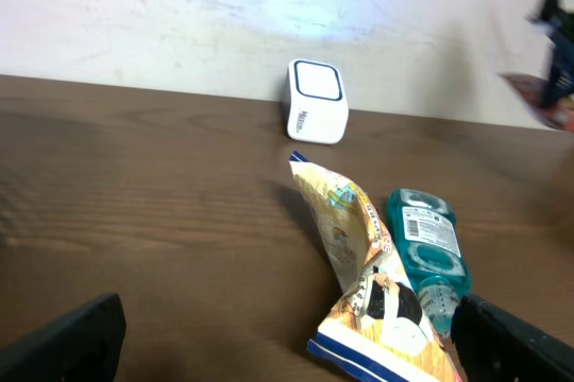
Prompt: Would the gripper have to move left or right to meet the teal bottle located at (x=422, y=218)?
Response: Right

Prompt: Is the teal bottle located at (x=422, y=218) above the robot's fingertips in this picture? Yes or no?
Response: Yes

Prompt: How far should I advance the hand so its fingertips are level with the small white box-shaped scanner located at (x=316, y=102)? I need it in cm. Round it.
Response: ~43 centimeters

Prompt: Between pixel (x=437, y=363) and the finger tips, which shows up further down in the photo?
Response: Pixel (x=437, y=363)

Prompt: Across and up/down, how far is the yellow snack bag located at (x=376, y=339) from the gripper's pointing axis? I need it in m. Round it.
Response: 0.05 meters right; 0.09 meters down

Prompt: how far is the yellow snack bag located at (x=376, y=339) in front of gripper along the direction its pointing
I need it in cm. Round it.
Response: ~7 centimeters

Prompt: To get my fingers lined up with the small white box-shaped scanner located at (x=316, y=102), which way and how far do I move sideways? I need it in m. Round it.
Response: 0.04 meters right

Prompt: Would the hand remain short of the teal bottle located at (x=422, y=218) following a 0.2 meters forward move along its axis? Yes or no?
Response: Yes

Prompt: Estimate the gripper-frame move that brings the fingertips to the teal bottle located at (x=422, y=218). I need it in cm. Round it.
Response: 14 centimeters right; 11 centimeters down; 24 centimeters forward

